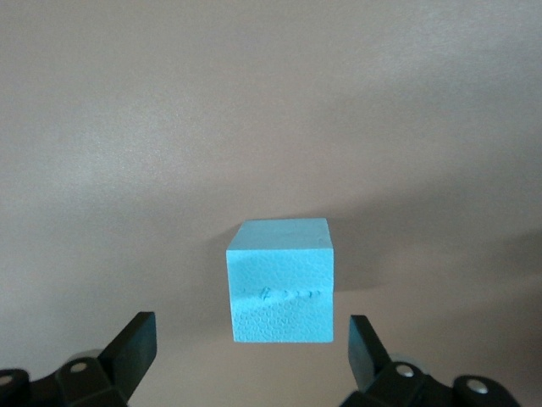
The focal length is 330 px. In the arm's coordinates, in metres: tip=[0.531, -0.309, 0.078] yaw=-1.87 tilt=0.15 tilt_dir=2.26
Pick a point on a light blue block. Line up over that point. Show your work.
Light blue block: at (280, 279)
Going straight down, the gripper lands at: (259, 305)
Gap right in the picture ≈ 0.013 m
Gap up in the picture ≈ 0.016 m
Picture right, in the arm's axes = (cos(yaw), sin(yaw)) = (cos(-1.87), sin(-1.87)) = (-0.295, -0.956)
Picture up, in the arm's axes = (-sin(yaw), cos(yaw)) = (0.956, -0.295)
Move = gap right × picture right + gap up × picture up = 0.013 × (-0.295, -0.956) + 0.016 × (0.956, -0.295) = (0.011, -0.017) m
Target = tip + move = (0.531, -0.309) + (0.011, -0.017) = (0.542, -0.326) m
Distance to move = √(0.011² + (-0.017)²) = 0.02025 m
Lined up already (within 0.02 m)? 0.02025 ≥ 0.02, so no
